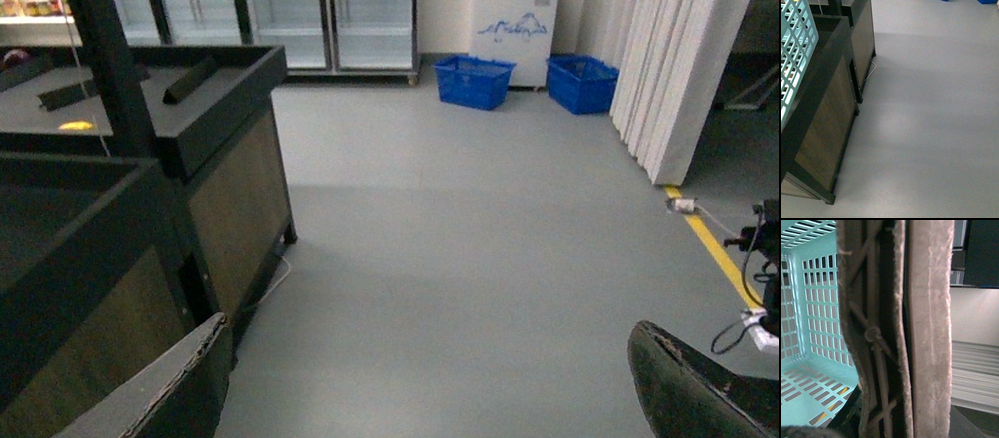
Query: From the camera's point of view, how much farther is the spot at (795,362) than the spot at (823,229) in cm? Just the number.
Result: 12.4
Query: Report the depth value at the spot at (839,282). [cm] Just the number.
Result: 7.5
Query: For this image, determine the depth of the spot at (789,275). [cm] Just the number.
Result: 30.4
Query: distance the spot at (823,229) and the spot at (795,302)
[cm] Just the number.
Result: 15.8
